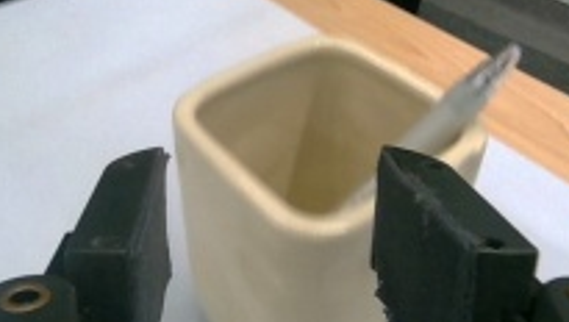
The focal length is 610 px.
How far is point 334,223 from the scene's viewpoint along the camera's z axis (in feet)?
0.530

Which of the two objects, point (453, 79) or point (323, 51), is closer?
point (323, 51)

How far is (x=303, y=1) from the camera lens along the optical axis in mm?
515

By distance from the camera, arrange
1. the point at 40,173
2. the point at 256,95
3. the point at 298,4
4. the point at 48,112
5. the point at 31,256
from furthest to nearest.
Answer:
the point at 298,4 → the point at 48,112 → the point at 40,173 → the point at 31,256 → the point at 256,95

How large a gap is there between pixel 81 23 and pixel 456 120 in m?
0.338

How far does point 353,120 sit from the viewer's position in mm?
240

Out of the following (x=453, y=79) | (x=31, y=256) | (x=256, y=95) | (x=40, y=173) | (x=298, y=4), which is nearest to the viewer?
(x=256, y=95)

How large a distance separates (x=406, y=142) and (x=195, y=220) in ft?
0.249

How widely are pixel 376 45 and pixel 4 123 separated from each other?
272mm

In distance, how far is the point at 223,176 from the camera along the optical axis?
0.575ft

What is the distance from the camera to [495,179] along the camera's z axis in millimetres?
333

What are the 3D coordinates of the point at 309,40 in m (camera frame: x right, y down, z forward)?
(0.008, -0.044, 0.224)

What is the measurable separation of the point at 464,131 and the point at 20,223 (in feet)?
0.729

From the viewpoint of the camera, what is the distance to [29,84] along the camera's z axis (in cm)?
38.3

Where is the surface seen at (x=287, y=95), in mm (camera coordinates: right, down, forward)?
(0, -25, 233)

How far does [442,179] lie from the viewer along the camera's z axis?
0.094 meters

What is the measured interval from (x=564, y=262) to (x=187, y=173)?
0.626ft

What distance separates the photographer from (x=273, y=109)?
23.3 centimetres

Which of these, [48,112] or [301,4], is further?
[301,4]

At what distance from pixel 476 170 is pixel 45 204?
0.716 feet

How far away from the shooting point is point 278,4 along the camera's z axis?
51.0cm

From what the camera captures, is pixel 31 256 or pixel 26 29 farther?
pixel 26 29

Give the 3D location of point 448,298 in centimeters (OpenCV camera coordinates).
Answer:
(2.0, 1.7, 7.9)
